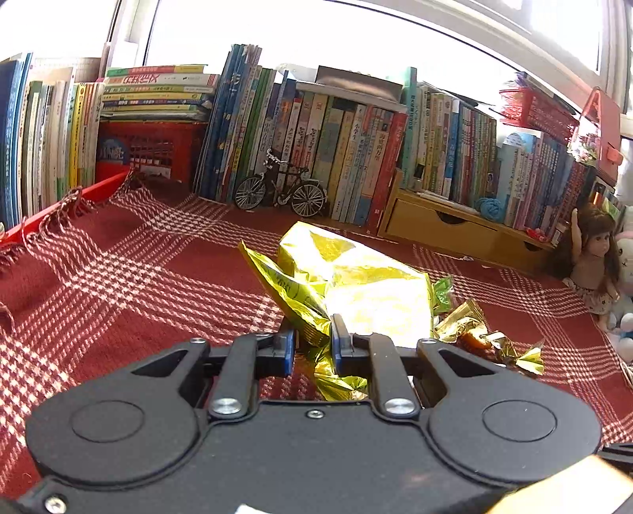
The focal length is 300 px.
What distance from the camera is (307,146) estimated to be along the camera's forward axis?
1.722 ft

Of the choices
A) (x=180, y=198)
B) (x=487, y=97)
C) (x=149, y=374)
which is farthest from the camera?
(x=487, y=97)

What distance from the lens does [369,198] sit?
21.92 inches

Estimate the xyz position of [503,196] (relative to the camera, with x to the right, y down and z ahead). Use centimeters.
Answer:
(40.5, -11.5, 53.2)

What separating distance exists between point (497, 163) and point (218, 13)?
792mm

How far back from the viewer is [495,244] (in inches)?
21.34

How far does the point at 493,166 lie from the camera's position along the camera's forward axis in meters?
0.544

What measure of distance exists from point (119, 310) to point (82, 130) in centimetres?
39.5

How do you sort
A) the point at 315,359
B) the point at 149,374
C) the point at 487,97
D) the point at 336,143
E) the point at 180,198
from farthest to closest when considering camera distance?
1. the point at 487,97
2. the point at 336,143
3. the point at 180,198
4. the point at 315,359
5. the point at 149,374

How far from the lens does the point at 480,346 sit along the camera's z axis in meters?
0.264

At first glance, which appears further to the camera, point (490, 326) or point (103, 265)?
point (490, 326)

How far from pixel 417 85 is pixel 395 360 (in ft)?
1.913

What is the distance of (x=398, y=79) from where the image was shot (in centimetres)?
49.6

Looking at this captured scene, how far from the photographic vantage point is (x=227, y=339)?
0.776ft

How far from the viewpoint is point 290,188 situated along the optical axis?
541 millimetres

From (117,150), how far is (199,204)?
8.87 inches

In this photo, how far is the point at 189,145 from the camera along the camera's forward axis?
47.2 cm

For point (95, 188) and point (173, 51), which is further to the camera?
point (173, 51)

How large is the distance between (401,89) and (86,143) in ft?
1.985

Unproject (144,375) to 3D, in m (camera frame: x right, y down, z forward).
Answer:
(-0.049, 0.036, 0.069)

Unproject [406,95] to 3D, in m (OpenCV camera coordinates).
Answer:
(0.174, -0.292, 0.486)

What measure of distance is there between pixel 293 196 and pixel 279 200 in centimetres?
2.8

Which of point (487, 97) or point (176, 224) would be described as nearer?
point (176, 224)
